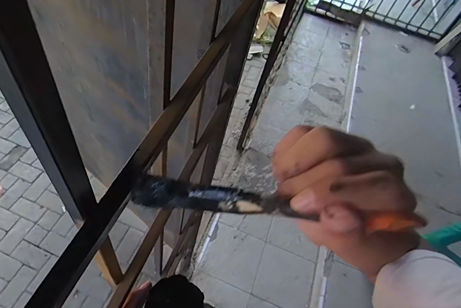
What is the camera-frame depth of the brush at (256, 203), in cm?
19.4
